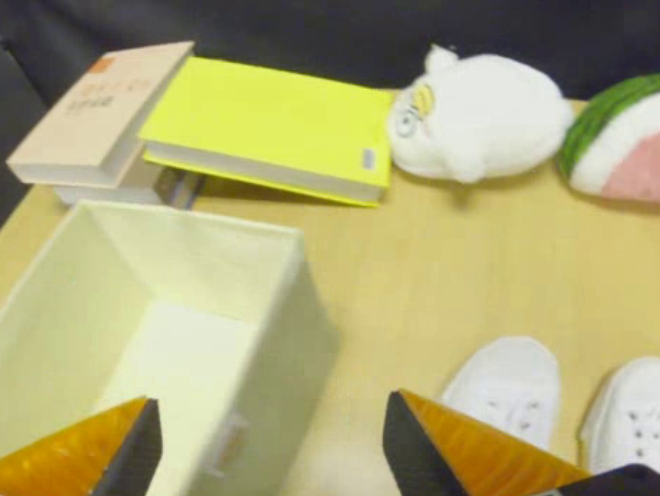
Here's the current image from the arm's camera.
Q: If the watermelon-slice plush were pushed directly away from the white plush toy, would it move to the left or right in the image?
A: right
Q: If the gripper were lined up over the yellow book but meant to reach the white plush toy, which way should it shift in the image, left or right?
A: right
Q: Which side of the watermelon-slice plush, right or left in the camera view, faces away from the yellow book?
A: right
